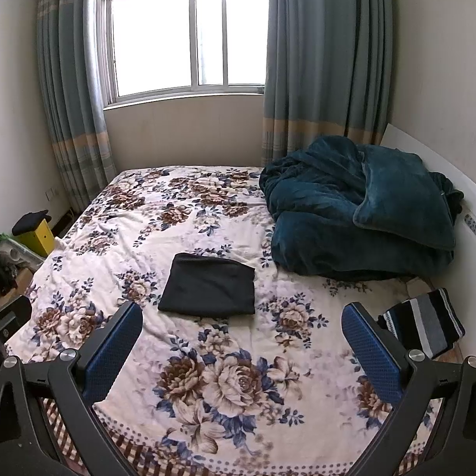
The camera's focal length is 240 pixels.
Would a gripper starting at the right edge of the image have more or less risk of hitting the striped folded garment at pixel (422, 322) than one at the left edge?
more
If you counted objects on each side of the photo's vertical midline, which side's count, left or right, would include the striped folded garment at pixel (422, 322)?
right
